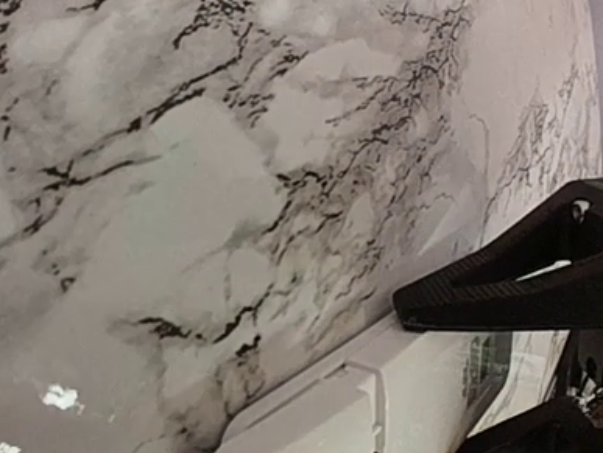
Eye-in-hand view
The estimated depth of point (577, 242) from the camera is 146 millimetres.
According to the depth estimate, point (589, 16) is 475 millimetres from the camera.
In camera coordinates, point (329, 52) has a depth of 113 millimetres.
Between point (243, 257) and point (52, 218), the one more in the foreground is point (52, 218).
